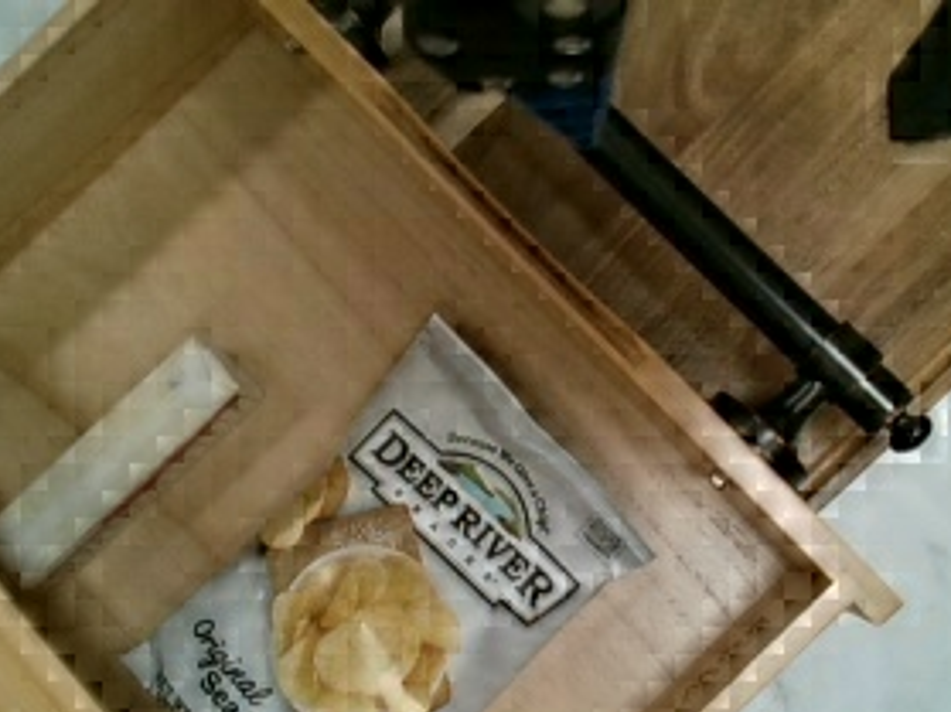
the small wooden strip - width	31 millimeters
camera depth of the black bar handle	382 millimeters
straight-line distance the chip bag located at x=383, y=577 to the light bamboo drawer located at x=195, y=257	171 millimeters
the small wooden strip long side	116 millimeters
